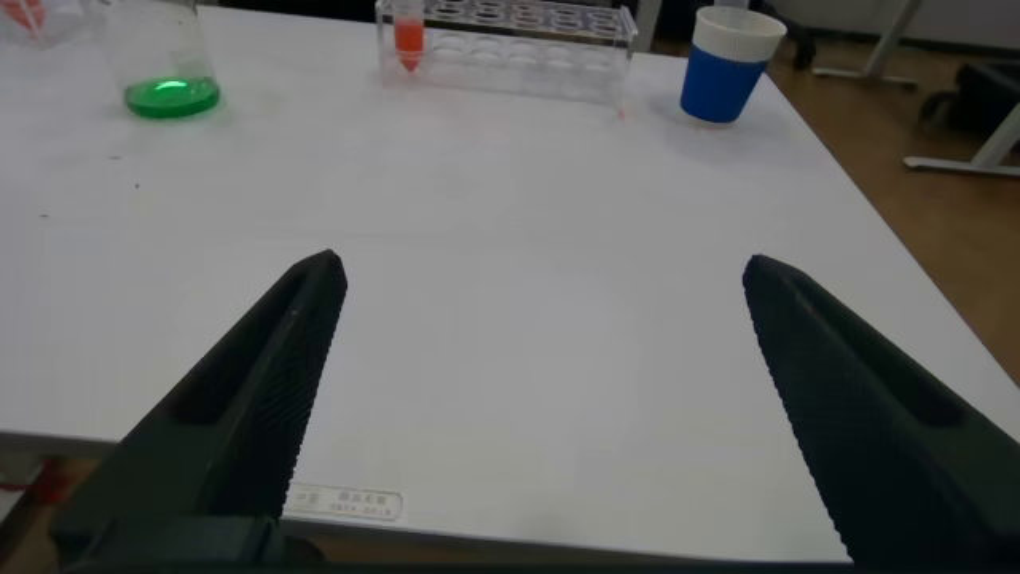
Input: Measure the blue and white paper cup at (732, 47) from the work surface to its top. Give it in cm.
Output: around 9.2 centimeters
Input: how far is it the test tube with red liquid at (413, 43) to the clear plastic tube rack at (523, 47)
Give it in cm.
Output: around 11.9 centimeters
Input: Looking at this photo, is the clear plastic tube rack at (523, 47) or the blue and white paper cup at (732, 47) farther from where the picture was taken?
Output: the clear plastic tube rack
